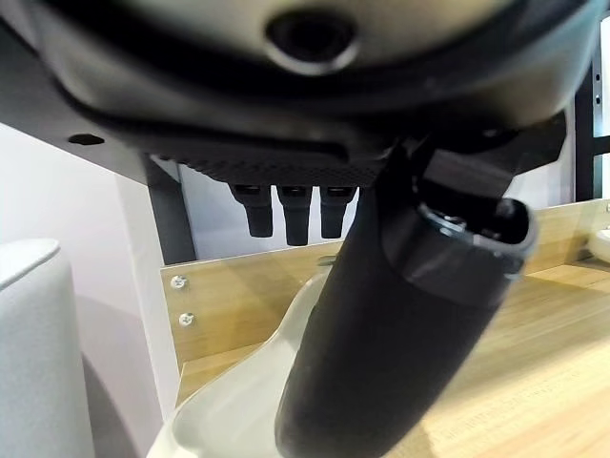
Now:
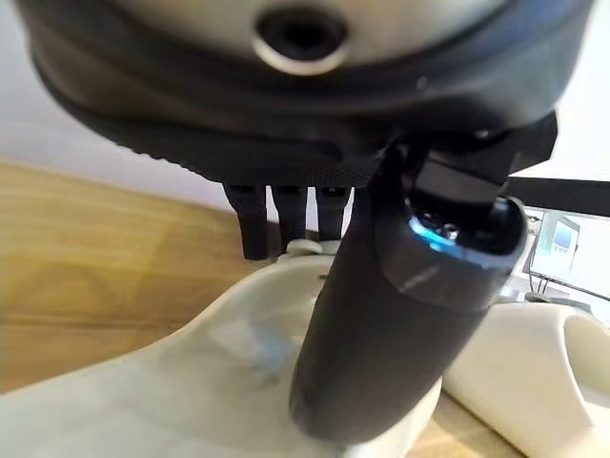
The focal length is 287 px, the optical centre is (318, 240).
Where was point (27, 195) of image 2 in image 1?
hidden
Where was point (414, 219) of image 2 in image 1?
moved
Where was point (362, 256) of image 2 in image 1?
on the gripper
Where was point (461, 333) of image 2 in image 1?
on the gripper
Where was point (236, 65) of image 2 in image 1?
on the gripper
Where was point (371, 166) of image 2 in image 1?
on the gripper
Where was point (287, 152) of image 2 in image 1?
on the gripper
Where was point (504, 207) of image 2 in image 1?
on the gripper
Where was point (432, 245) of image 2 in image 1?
moved
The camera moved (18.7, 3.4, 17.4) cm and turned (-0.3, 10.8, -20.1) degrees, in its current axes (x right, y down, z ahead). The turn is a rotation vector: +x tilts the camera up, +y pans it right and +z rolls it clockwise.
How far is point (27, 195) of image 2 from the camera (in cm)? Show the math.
Same point in image 1: hidden, so can't triangulate
Depth by eye: about 13.1 cm
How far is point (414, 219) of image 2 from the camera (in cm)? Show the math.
Same point in image 1: it moved, so can't triangulate
Depth by eye: about 5.8 cm
